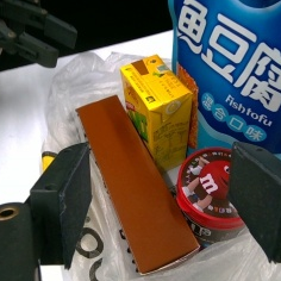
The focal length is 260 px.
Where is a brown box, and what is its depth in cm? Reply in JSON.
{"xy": [136, 182], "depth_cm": 22.4}
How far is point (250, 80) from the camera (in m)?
0.171
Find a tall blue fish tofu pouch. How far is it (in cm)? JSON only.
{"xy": [249, 64], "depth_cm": 17.1}
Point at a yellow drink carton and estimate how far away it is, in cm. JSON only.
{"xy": [156, 106], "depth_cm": 20.6}
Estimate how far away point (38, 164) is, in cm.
31.3
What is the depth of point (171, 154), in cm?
26.8
